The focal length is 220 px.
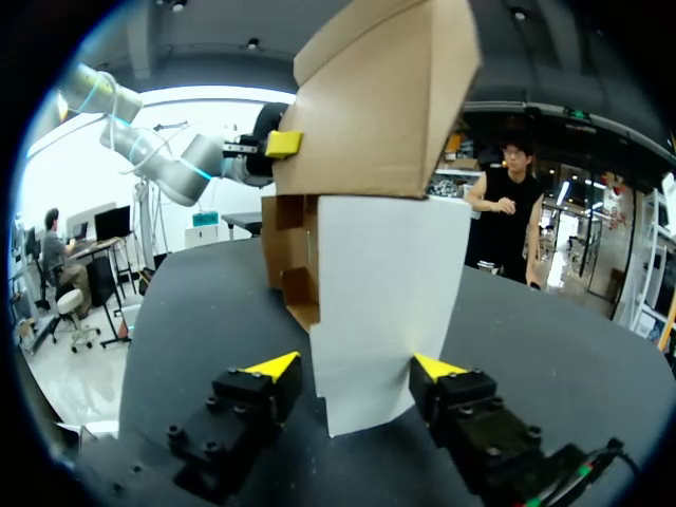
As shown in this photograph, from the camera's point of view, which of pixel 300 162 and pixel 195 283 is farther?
pixel 195 283

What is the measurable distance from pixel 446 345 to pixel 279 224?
228mm

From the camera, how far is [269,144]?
0.176 m

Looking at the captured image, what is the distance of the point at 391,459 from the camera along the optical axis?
9.5cm

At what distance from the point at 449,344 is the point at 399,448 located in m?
0.136

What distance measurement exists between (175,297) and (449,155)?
296.7 centimetres

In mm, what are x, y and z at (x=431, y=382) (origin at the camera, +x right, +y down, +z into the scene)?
(34, 49, 84)

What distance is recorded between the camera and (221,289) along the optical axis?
0.303 meters

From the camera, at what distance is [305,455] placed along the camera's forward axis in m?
0.095

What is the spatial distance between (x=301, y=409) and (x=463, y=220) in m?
0.154

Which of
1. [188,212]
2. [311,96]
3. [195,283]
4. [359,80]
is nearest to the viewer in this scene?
[359,80]

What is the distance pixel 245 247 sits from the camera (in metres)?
0.576

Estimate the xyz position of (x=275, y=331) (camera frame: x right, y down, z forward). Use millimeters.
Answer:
(-84, 64, 220)

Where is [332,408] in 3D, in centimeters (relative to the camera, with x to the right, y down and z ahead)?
(-1.2, 7.6, 10.5)

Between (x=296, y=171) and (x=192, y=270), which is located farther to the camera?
(x=192, y=270)

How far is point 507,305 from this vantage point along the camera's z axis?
1.015 ft

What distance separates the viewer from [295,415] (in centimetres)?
12.4

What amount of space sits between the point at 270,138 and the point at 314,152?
0.225 ft

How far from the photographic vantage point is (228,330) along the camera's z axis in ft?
0.687

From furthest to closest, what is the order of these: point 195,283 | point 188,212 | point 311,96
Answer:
point 188,212 > point 195,283 > point 311,96

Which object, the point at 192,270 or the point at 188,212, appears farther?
the point at 188,212

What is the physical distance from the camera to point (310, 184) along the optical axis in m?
0.153
